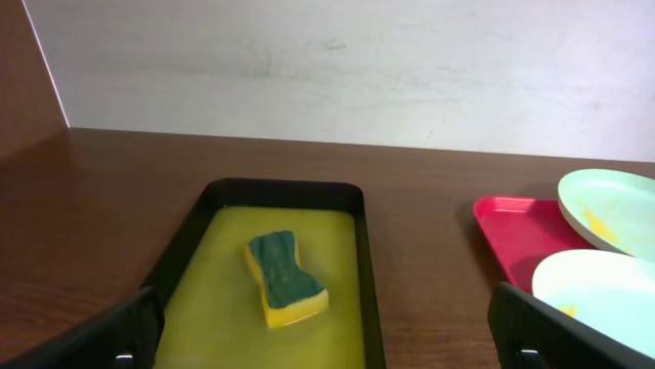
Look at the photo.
depth to point [506, 332] ... 87 millimetres
camera depth of point [586, 190] ... 460 millimetres
point [103, 147] range from camera ... 562 millimetres
Euclidean distance point [150, 73] to point [586, 190] ... 707 millimetres
point [110, 277] depth value ... 316 millimetres
point [497, 130] camera depth ... 591 millimetres
